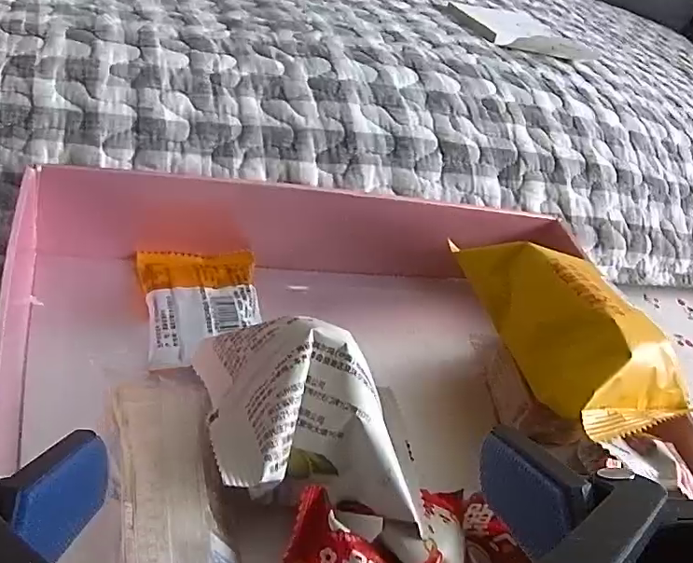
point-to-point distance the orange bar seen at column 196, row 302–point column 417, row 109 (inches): 6.6
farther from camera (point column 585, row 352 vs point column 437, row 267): point column 437, row 267
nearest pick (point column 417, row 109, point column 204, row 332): point column 204, row 332
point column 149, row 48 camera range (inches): 13.0
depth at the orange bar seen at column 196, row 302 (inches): 10.1
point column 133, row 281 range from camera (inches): 11.0
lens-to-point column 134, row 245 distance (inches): 11.1
